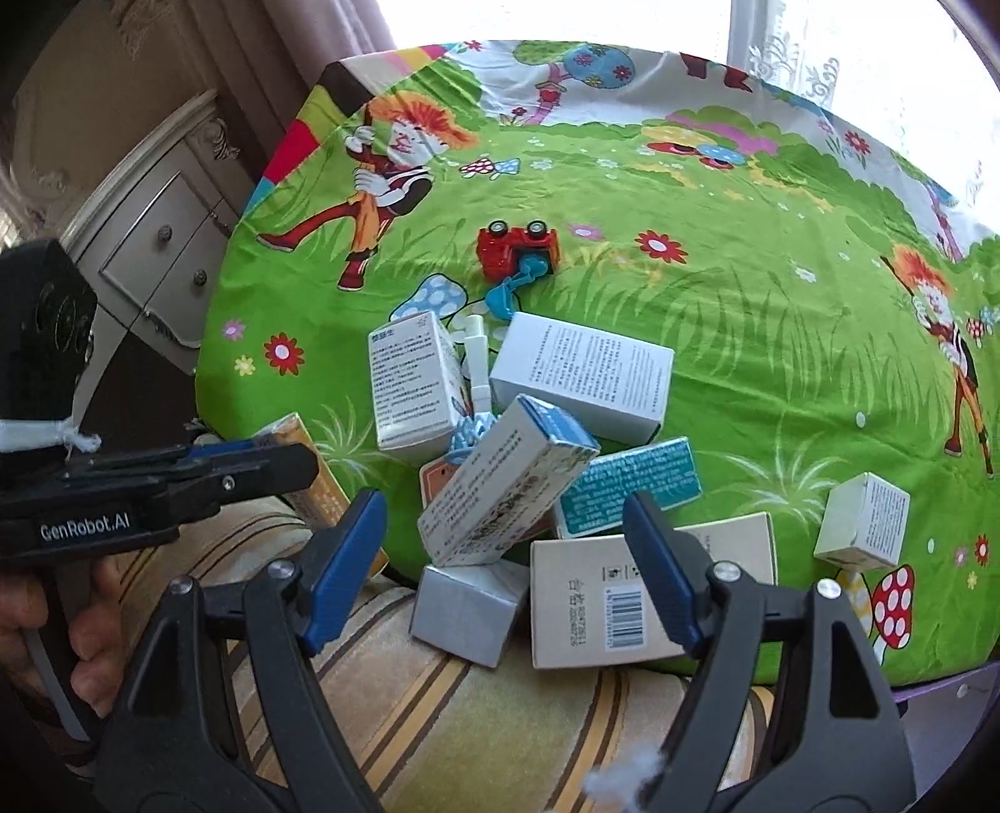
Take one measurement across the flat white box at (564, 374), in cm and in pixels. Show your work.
True span: about 8.2 cm
Endpoints: (497, 356), (667, 402)
Apparent span = sqrt((667 - 497)^2 + (402 - 356)^2) = 176 px
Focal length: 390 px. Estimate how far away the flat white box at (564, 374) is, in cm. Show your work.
Distance from the camera = focal length * true span / apparent span = 390 * 8.2 / 176 = 18.2 cm
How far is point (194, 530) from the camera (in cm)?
15.0
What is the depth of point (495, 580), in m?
0.140
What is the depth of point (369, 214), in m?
0.313
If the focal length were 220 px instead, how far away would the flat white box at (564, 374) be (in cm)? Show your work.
Distance from the camera = focal length * true span / apparent span = 220 * 8.2 / 176 = 10.2 cm
